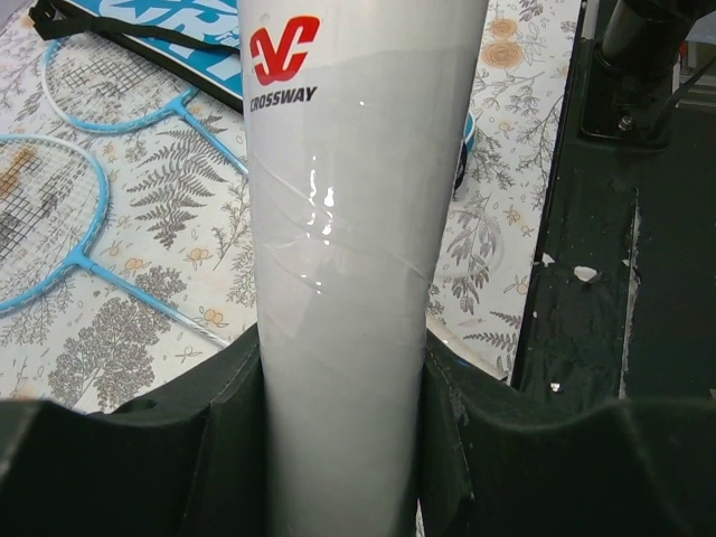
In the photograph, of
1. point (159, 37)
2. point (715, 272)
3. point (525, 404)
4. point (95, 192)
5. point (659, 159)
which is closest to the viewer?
point (525, 404)

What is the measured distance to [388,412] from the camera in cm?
9.5

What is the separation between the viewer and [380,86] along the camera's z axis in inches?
3.29

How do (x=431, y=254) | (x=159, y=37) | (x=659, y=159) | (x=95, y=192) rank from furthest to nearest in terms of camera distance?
1. (x=159, y=37)
2. (x=95, y=192)
3. (x=659, y=159)
4. (x=431, y=254)

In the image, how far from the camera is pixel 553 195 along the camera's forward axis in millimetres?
360

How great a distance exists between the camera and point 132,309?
14.27 inches

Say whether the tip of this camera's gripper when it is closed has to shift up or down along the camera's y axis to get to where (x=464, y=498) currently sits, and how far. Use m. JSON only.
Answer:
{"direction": "down", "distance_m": 0.020}

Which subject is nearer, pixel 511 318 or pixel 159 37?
pixel 511 318

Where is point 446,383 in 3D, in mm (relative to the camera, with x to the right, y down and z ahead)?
(20, 23, 89)

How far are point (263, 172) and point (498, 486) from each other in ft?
0.24

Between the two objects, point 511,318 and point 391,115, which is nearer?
point 391,115

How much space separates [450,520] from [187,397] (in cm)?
5.5

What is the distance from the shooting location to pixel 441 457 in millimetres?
92

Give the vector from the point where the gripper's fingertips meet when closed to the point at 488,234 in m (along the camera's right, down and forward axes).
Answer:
(0.112, -0.048, 0.199)

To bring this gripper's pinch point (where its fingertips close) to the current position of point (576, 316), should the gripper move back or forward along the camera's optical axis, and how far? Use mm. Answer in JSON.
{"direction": "forward", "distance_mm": 164}

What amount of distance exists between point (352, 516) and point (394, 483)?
0.01 meters

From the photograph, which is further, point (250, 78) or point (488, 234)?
point (488, 234)

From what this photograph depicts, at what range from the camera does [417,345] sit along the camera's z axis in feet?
0.33

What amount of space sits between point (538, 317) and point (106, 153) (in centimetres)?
43.7

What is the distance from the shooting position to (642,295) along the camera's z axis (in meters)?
0.31

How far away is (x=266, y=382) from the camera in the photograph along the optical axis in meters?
0.10

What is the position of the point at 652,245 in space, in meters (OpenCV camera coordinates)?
(0.229, -0.020, 0.327)

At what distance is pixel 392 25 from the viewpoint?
8.2cm

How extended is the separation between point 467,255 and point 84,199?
363 millimetres

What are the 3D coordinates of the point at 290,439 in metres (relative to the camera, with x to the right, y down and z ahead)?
(-0.013, 0.037, 0.097)

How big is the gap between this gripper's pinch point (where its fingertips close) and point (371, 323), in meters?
0.06
